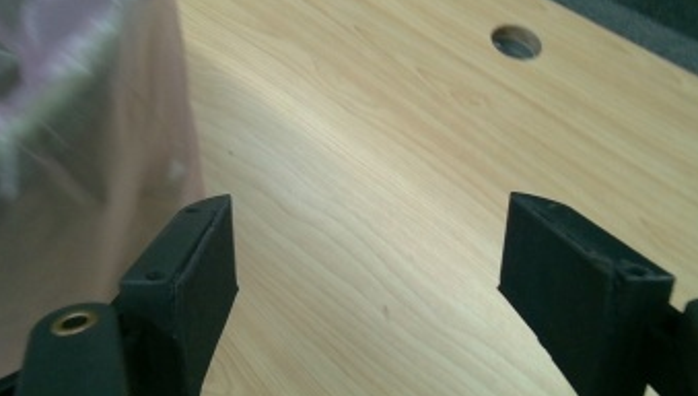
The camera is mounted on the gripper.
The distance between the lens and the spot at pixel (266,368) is 0.270 meters.
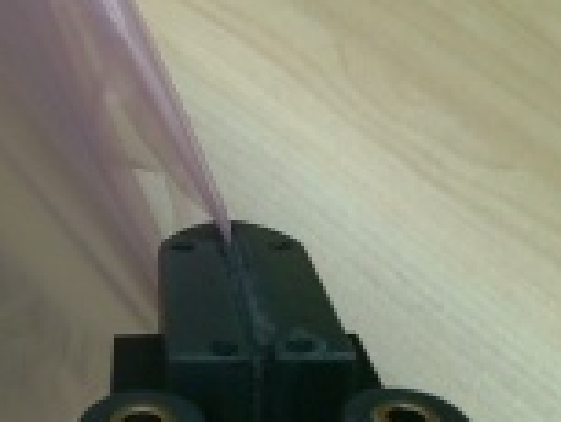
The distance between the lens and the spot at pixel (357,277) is 0.250 meters.
